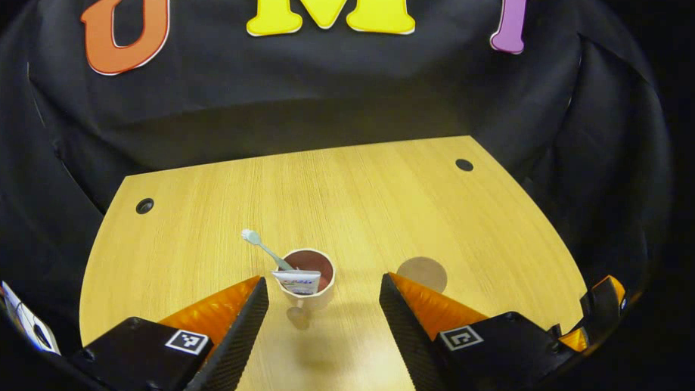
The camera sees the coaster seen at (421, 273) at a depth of 38 cm.
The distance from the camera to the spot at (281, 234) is 43 cm.
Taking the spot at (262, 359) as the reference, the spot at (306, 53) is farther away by 14 cm.
